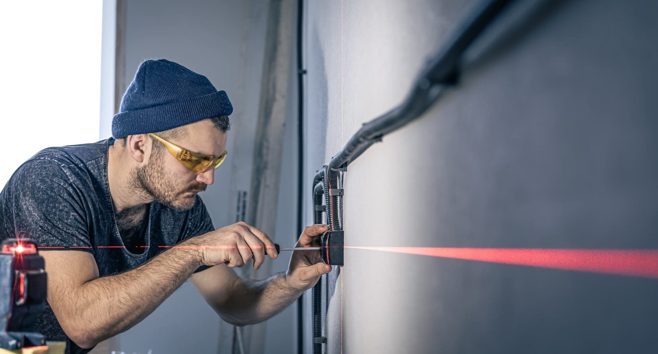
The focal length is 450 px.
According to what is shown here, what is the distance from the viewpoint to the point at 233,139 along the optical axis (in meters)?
2.24

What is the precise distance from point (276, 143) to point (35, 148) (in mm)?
1122

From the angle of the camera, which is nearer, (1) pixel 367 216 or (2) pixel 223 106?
(1) pixel 367 216

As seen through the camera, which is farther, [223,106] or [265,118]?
[265,118]

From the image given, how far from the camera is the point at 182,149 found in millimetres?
1166

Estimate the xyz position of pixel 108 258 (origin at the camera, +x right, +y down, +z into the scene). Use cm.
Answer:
(-62, 23, 127)

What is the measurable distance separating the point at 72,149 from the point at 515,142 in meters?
1.23

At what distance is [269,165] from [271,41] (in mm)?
634

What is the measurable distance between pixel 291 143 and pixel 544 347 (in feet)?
6.68

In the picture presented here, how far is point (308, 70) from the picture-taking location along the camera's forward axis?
2039mm

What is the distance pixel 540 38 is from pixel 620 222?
0.12 m

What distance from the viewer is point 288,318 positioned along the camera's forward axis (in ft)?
7.23

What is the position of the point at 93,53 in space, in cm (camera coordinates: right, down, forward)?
(-118, -62, 225)

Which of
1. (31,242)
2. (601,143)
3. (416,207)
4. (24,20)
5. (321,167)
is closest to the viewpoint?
(601,143)

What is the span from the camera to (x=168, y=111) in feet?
3.87

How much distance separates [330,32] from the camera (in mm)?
1323

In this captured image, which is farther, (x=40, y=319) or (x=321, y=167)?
(x=321, y=167)

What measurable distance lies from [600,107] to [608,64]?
0.07 feet

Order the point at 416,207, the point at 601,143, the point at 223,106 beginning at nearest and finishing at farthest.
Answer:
the point at 601,143 < the point at 416,207 < the point at 223,106

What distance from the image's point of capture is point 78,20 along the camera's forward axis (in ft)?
7.30

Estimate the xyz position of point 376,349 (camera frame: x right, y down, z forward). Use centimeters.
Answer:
(8, 29, 76)

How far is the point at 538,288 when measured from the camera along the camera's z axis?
0.29m

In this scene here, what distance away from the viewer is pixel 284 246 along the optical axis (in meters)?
2.21
